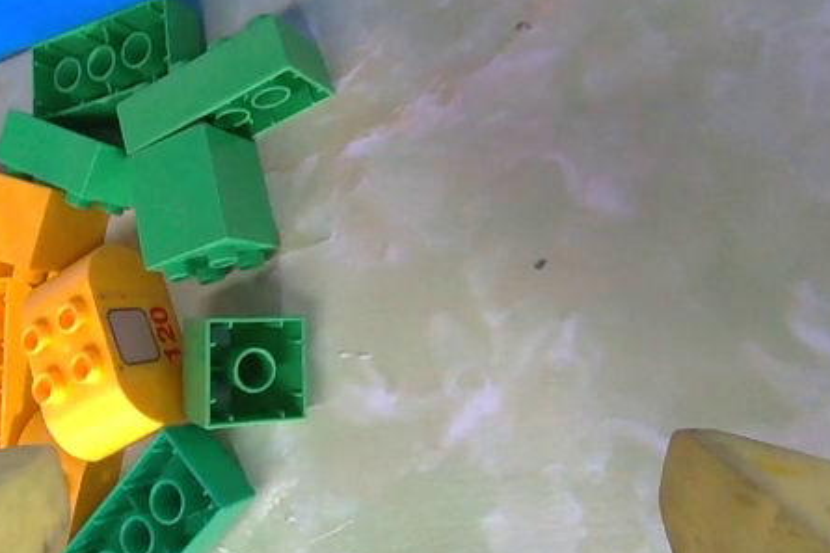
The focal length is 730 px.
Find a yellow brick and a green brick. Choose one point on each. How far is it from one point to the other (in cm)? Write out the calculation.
Yellow brick: pixel (97, 323), depth ≈ 22.0 cm
Green brick: pixel (242, 364), depth ≈ 22.5 cm
Offset in the image plane ≈ 4.6 cm
Depth offset = 22.5 - 22.0 = 0.5 cm
Total distance = sqrt(offset in the image plane^2 + depth offset^2) = sqrt(4.6^2 + 0.5^2) = 4.6 cm
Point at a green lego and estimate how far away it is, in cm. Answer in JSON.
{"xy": [172, 509], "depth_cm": 22.1}
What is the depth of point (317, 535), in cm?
22.1
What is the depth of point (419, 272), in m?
0.221
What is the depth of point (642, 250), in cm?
19.6
